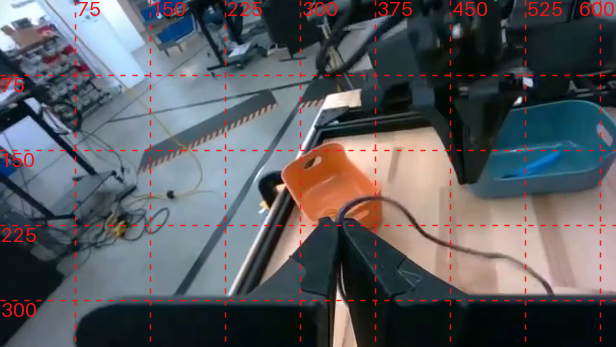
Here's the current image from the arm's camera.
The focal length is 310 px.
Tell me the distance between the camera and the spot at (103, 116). 489 cm
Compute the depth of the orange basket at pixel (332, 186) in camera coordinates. 49 cm
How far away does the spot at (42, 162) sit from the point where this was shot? 394 cm
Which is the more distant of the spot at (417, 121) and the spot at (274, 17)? The spot at (274, 17)
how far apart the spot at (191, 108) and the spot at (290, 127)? 181 cm
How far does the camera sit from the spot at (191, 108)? 377 cm
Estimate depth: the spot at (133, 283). 181 cm
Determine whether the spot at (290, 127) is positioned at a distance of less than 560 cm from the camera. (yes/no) Yes
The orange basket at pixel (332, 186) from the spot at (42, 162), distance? 489 cm
